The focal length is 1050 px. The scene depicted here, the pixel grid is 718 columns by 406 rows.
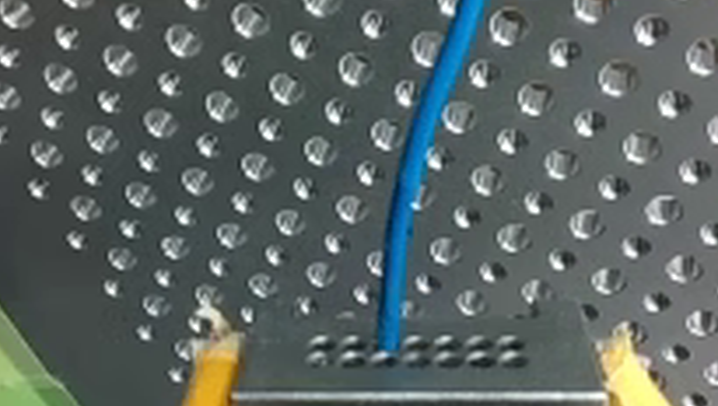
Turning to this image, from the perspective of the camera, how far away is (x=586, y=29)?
0.241 meters

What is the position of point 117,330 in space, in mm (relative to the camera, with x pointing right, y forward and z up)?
(-79, 349, -42)

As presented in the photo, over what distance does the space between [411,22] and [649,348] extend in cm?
11.9

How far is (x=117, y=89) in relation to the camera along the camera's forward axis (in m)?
0.285

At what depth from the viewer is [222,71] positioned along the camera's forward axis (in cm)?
27.3

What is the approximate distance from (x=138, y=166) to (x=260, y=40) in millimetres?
60

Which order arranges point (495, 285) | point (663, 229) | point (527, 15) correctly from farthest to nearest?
point (495, 285) → point (663, 229) → point (527, 15)

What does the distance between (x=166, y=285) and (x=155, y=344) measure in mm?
30

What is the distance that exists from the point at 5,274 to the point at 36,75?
85 millimetres

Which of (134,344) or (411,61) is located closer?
(411,61)

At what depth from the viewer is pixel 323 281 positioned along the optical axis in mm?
313

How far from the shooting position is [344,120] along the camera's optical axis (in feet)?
0.898

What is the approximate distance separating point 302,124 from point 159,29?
4.3cm

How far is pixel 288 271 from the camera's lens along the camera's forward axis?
31.2cm

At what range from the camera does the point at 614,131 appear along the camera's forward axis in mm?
255

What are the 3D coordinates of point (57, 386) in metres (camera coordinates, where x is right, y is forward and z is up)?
(-0.107, 0.377, -0.065)

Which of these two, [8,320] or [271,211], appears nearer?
[271,211]

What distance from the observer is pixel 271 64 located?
268 millimetres

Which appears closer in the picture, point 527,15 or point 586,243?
point 527,15

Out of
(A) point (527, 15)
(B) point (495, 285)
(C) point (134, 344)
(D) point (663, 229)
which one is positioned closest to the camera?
(A) point (527, 15)

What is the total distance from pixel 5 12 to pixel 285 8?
0.252 feet

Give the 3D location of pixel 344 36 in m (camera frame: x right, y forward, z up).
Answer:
(-0.003, 0.258, 0.040)

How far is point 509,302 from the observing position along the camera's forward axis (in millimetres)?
300
